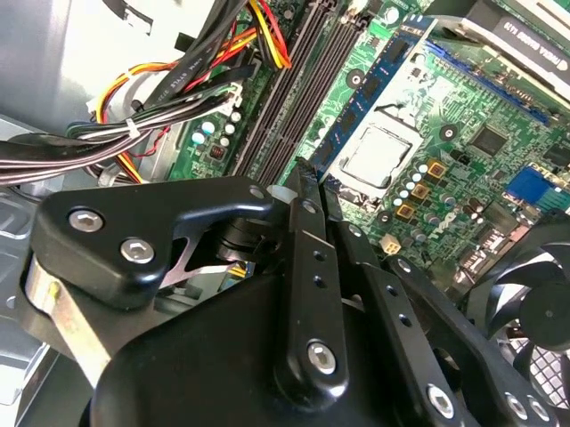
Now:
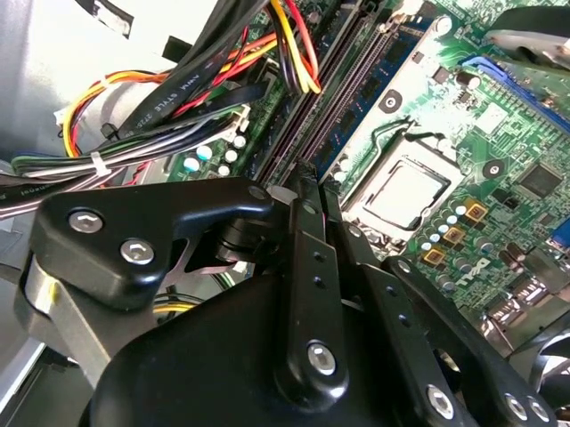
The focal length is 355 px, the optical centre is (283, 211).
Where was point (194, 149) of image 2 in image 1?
[201, 123]
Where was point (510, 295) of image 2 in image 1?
[478, 246]
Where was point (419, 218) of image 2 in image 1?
[389, 177]
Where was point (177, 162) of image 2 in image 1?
[186, 138]
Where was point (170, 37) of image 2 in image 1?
[180, 34]
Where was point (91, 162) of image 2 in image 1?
[126, 125]
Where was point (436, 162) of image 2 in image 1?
[399, 128]
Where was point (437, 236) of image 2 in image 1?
[406, 192]
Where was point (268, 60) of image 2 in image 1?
[255, 49]
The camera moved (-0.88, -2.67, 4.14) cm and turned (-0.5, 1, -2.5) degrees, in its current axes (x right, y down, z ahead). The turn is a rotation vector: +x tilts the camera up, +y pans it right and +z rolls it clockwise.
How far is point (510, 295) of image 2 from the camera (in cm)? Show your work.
Match in image 1: (478, 246)
Lens distortion: small
Without the rotation = (478, 246) rotated by (0.5, -1, 2.5) degrees = (468, 251)
Disparity in y = 251 - 295 = -44 px
Pixels from centre = 251 - 211 = 40 px
Depth = (focal length × move down - pixels from centre × move ahead) / disparity = (355 × (-2.67) - 40 × 4.14) / (-44) = (-947.85 - 165.6) / (-44) = -1113.45 / (-44) = 25.3 cm
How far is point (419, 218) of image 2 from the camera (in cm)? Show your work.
Match in image 1: (389, 177)
Lens distortion: small
Without the rotation = (389, 177) rotated by (0.5, -1, 2.5) degrees = (384, 179)
Disparity in y = 179 - 218 = -39 px
Pixels from centre = 179 - 211 = -32 px
Depth = (focal length × move down - pixels from centre × move ahead) / disparity = (355 × (-2.67) - (-32) × 4.14) / (-39) = (-947.85 - (-132.48)) / (-39) = -815.37 / (-39) = 20.9 cm
